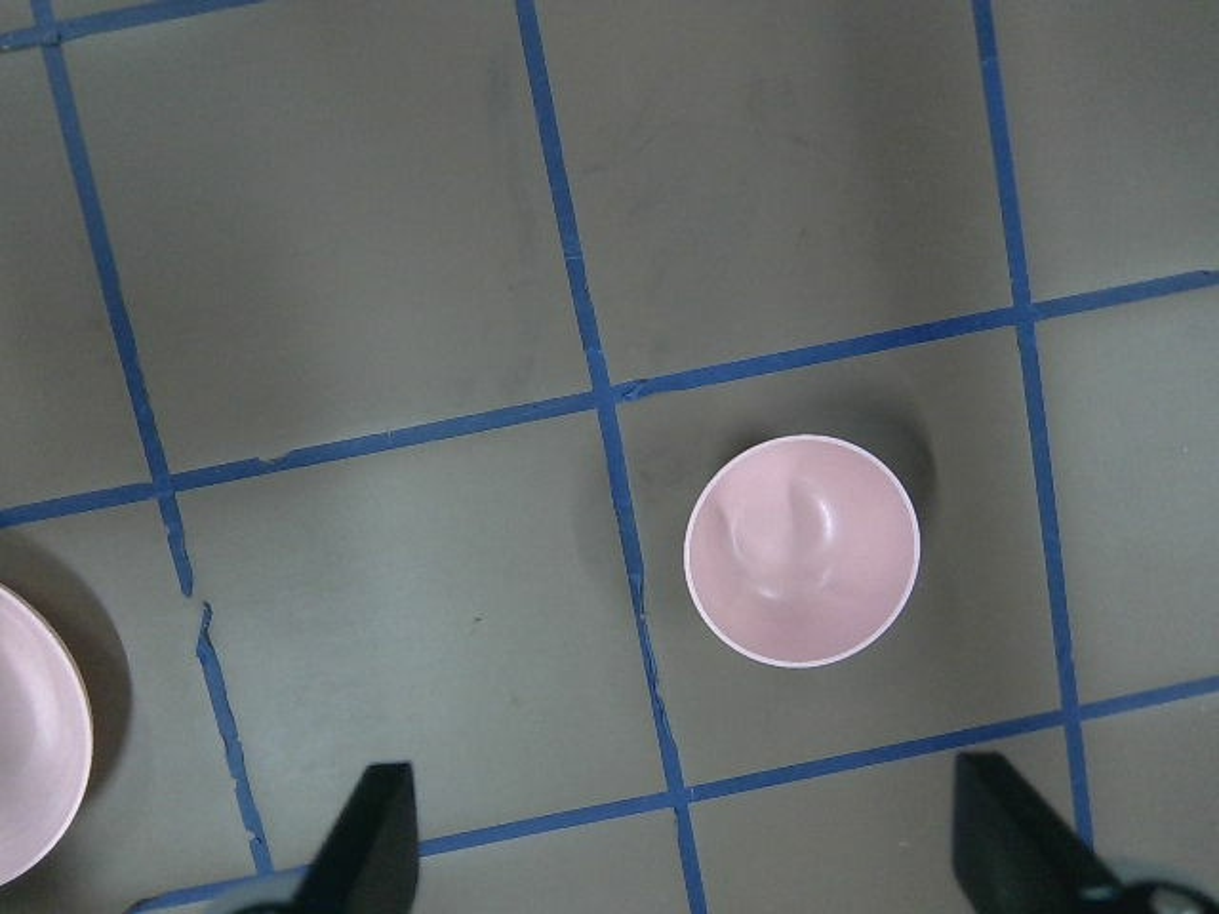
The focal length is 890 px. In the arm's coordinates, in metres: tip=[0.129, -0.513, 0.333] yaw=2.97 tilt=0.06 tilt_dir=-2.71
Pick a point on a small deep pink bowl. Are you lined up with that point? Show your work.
Small deep pink bowl: at (800, 549)
Going straight down, the gripper lands at: (613, 521)
Gap right in the picture ~ 0.105 m
Gap up in the picture ~ -0.017 m
Picture right, in the arm's axes = (cos(yaw), sin(yaw)) = (cos(2.97), sin(2.97)) = (-0.985, 0.171)
Picture up, in the arm's axes = (-sin(yaw), cos(yaw)) = (-0.171, -0.985)
Move = gap right * picture right + gap up * picture up = 0.105 * (-0.985, 0.171) + (-0.017) * (-0.171, -0.985) = (-0.101, 0.035) m
Goal = tip + move = (0.129, -0.513) + (-0.101, 0.035) = (0.028, -0.478) m
Distance to move = sqrt((-0.101)**2 + 0.035**2) = 0.107 m
Lined up (within 0.02 m)? 0.107 >= 0.02, so no
